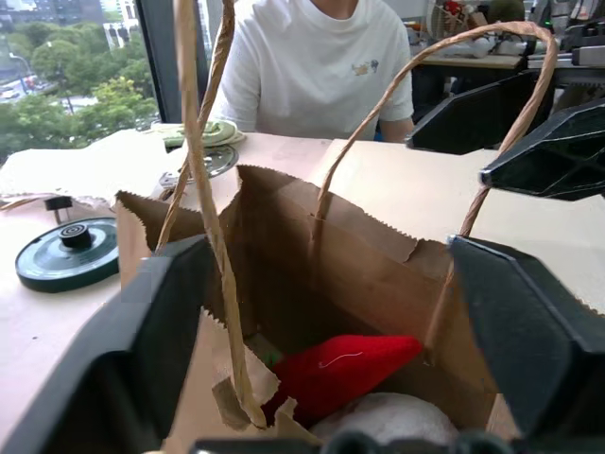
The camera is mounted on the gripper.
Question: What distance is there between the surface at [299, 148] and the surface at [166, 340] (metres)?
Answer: Around 0.641 m.

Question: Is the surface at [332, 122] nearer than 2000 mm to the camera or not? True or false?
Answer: True

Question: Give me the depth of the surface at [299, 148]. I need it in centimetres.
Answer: That's 69.0 cm.

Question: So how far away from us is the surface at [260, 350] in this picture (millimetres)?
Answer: I'd estimate 277 mm.

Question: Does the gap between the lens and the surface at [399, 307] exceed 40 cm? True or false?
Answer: False

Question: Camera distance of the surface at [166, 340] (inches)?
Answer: Close to 2.8 in.

